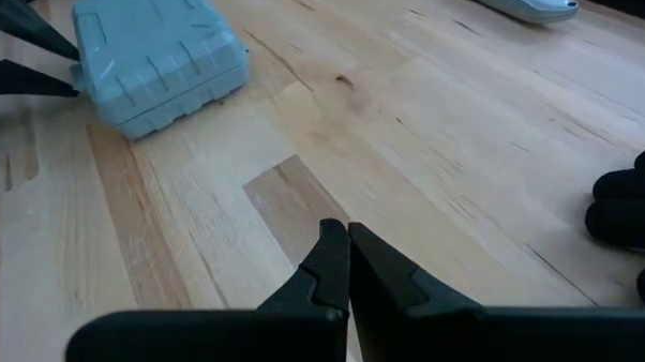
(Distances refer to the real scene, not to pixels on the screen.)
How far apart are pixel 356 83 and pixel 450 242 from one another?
0.490 ft

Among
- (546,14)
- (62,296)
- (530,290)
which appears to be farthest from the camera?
(546,14)

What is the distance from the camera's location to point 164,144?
27.5 centimetres

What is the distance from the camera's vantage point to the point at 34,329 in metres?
0.201

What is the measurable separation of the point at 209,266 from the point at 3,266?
0.153m

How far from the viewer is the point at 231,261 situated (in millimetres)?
205

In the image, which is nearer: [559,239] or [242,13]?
[559,239]

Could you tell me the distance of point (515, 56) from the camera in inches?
10.53

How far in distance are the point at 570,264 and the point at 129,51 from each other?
1.053 ft

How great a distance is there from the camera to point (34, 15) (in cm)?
29.7

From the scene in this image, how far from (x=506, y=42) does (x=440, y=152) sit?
0.421 ft

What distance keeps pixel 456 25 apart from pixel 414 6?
0.050 meters

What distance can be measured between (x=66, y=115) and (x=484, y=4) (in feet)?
1.306

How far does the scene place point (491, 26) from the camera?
0.294m

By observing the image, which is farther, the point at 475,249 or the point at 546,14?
the point at 546,14

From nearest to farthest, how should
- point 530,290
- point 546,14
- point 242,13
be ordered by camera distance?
point 530,290, point 546,14, point 242,13

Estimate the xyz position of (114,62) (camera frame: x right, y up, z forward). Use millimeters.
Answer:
(-157, 89, 257)

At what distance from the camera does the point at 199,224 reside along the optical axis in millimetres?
224

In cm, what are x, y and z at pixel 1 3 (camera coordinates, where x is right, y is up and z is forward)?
(-25.2, 13.9, 26.7)

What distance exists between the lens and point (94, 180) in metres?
0.264

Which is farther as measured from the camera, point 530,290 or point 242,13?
point 242,13

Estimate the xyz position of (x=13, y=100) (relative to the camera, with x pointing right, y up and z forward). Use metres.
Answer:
(-0.320, 0.084, 0.352)

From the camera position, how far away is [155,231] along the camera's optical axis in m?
0.227
